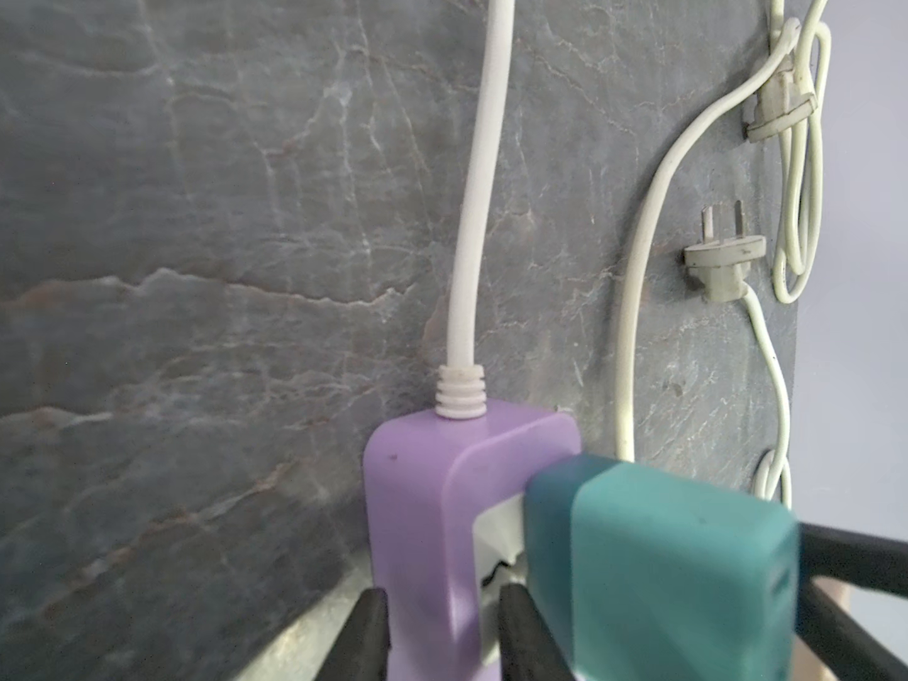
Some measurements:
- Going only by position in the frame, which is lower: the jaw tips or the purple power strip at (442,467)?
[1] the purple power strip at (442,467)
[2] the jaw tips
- 2
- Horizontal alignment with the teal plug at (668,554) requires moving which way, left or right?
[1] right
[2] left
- 1
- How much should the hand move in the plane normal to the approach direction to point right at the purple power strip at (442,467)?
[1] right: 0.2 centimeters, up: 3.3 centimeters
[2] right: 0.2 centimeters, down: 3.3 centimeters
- 1
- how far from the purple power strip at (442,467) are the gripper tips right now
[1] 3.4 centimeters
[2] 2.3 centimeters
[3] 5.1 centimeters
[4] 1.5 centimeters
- 1
